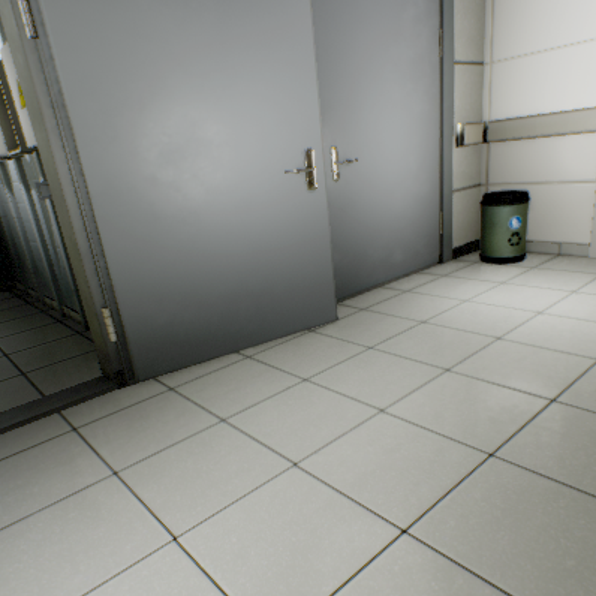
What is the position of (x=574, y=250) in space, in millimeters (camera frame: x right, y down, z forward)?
(2336, -379, 4127)

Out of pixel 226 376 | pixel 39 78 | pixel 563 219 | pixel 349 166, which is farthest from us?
pixel 563 219

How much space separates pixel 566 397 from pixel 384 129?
237 centimetres

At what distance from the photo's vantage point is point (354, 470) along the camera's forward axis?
1.66 metres

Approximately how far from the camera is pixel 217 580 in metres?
1.26

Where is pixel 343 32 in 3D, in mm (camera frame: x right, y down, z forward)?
(290, -1678, 3246)

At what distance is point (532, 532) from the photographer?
131 cm

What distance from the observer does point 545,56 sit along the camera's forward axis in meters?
3.99

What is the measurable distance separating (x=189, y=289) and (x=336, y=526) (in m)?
1.55

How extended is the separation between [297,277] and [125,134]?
1.19m

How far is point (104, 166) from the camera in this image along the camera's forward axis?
7.45 feet

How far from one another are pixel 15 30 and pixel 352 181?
6.92 feet

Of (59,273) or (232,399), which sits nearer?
(232,399)

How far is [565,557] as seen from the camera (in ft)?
3.99

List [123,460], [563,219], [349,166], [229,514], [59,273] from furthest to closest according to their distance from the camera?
[563,219] → [59,273] → [349,166] → [123,460] → [229,514]

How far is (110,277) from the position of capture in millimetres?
2395

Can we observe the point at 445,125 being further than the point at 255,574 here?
Yes

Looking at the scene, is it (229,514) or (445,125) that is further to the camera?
(445,125)

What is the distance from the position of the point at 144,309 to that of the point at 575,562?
2.08m

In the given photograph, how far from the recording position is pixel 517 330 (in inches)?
108

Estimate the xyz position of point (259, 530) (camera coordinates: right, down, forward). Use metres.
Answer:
(-0.12, 0.73, 1.43)

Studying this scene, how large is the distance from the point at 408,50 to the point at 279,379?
105 inches

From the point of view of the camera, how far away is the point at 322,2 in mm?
3101
